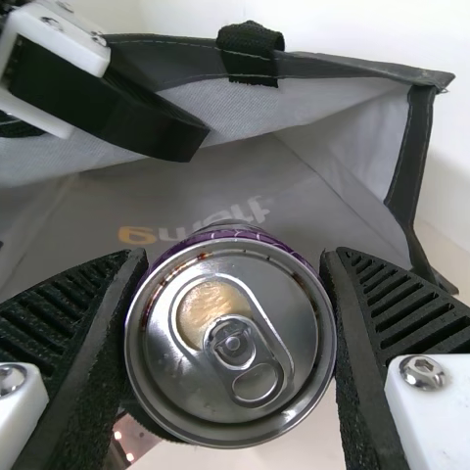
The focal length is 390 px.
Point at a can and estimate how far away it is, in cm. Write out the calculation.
Position in the image: (230, 333)
Edge pixels: (170, 431), (291, 249)
Apparent size = √((291 - 170)² + (431 - 249)²) = 219 px
Real size ≈ 5.4 cm
Depth = focal length × real size / apparent size = 390 × 5.4 / 219 = 9.6 cm
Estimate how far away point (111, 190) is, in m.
0.486
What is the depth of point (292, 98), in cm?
21.4
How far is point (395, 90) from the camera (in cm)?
20.2
